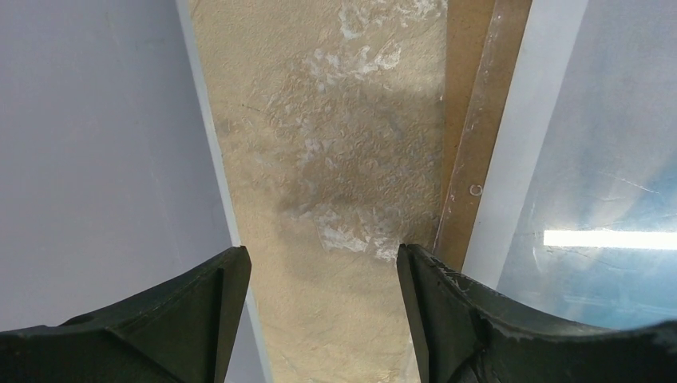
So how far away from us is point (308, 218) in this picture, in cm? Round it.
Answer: about 16 centimeters
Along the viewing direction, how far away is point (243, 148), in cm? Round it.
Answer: about 16 centimeters
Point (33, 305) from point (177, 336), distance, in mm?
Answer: about 94 millimeters
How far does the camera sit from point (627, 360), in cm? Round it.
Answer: about 4 centimeters
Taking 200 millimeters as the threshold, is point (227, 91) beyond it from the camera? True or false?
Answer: false
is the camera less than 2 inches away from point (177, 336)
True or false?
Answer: false
